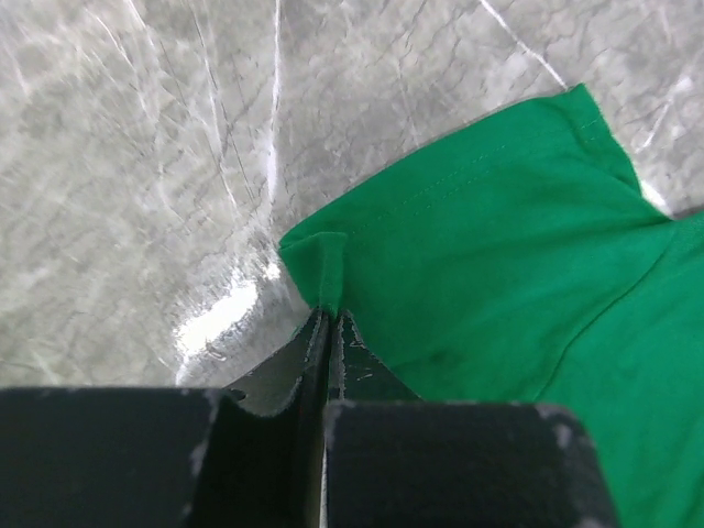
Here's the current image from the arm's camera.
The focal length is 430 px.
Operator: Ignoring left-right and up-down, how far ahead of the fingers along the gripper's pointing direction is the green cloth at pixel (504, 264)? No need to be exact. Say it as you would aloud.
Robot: three centimetres
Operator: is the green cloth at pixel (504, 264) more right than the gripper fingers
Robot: yep
